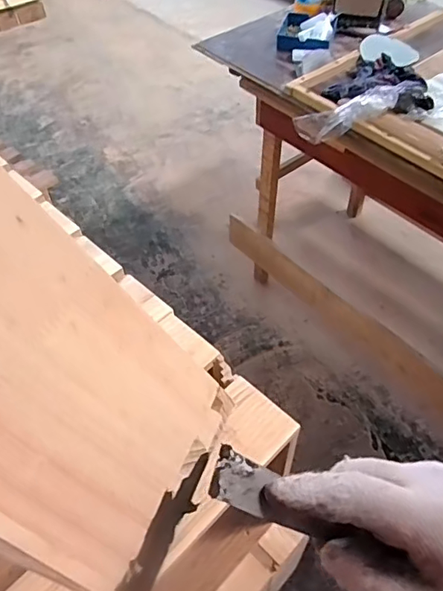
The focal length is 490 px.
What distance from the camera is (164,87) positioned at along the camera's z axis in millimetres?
2612

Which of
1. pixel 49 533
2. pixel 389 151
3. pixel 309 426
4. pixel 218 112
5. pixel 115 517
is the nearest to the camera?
pixel 49 533

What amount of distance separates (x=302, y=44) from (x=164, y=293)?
92.5 centimetres

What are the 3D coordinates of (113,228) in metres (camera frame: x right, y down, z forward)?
(-0.432, -0.267, 1.975)

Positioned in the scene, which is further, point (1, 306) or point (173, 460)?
point (173, 460)

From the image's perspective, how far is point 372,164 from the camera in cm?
109.1

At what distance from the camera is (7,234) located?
211mm

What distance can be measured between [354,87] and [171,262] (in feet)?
3.257

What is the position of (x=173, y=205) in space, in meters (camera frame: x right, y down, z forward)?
(-0.199, -0.376, 2.061)

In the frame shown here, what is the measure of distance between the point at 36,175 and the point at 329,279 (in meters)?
1.235

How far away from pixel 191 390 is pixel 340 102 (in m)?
0.954

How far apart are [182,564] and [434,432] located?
0.981 meters

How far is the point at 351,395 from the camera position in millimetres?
1533

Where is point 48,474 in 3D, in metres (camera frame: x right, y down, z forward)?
(-0.072, 0.074, 0.206)

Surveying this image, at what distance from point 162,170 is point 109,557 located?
211.0 cm

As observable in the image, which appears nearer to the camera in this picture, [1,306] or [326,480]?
[1,306]

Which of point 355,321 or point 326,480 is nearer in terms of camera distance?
point 326,480

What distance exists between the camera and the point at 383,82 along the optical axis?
109.0cm

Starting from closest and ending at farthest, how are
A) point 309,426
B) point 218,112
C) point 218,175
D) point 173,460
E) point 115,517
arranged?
point 115,517 < point 173,460 < point 309,426 < point 218,175 < point 218,112

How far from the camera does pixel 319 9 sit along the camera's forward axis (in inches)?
54.11

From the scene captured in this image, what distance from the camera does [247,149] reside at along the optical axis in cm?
228.1

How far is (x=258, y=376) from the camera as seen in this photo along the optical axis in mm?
1595

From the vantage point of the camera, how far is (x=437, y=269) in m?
1.905
